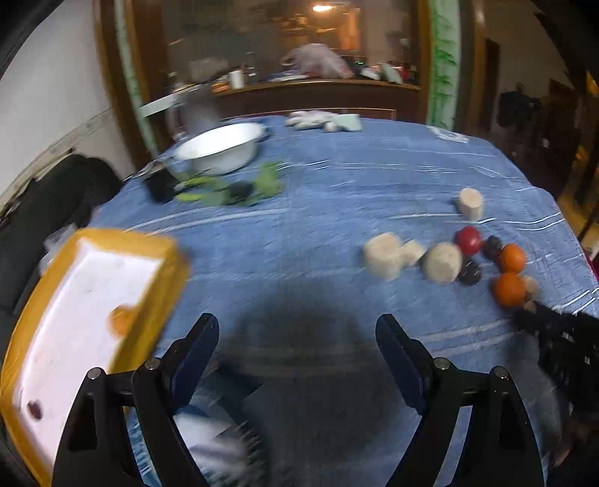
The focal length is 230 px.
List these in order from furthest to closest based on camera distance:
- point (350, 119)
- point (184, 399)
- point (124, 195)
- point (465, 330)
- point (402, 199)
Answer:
point (350, 119), point (124, 195), point (402, 199), point (465, 330), point (184, 399)

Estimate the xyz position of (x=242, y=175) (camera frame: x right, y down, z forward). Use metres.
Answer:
(-0.084, -0.119, 0.331)

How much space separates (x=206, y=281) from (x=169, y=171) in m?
0.201

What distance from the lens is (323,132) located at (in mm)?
429

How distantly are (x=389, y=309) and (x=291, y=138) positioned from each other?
0.378 m

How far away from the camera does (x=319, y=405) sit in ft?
0.413

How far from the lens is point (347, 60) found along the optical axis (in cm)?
64.9

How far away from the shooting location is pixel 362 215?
9.55 inches

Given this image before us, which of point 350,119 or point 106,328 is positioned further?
point 350,119

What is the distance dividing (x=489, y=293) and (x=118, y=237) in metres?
0.410

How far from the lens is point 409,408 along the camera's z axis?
11.5 centimetres

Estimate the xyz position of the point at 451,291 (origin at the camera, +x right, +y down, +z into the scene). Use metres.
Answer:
(0.138, 0.034, 0.172)

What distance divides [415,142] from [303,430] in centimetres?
49.6

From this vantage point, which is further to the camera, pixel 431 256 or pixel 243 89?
pixel 243 89

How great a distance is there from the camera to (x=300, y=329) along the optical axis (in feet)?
0.544

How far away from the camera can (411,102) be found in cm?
65.7

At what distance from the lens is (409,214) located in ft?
0.783
